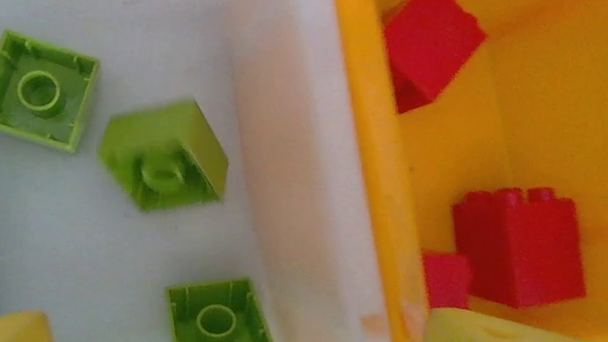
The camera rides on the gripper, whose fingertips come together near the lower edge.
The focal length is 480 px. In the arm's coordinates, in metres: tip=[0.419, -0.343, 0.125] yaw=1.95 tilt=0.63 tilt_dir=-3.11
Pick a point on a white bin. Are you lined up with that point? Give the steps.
White bin: at (292, 214)
Going straight down, the gripper lands at: (182, 283)
Error right in the picture ≈ 0.029 m
Error up in the picture ≈ 0.024 m
Picture right, in the arm's axes = (cos(yaw), sin(yaw)) = (cos(1.95), sin(1.95)) = (-0.370, 0.929)
Picture up, in the arm's axes = (-sin(yaw), cos(yaw)) = (-0.929, -0.370)
Move = error right · picture right + error up · picture up = 0.029 · (-0.370, 0.929) + 0.024 · (-0.929, -0.370) = (-0.033, 0.018) m
Target = tip + move = (0.419, -0.343) + (-0.033, 0.018) = (0.386, -0.325) m
Length of the move = √((-0.033)² + 0.018²) = 0.038 m
Lined up (within 0.02 m)? 0.038 ≥ 0.02, so no
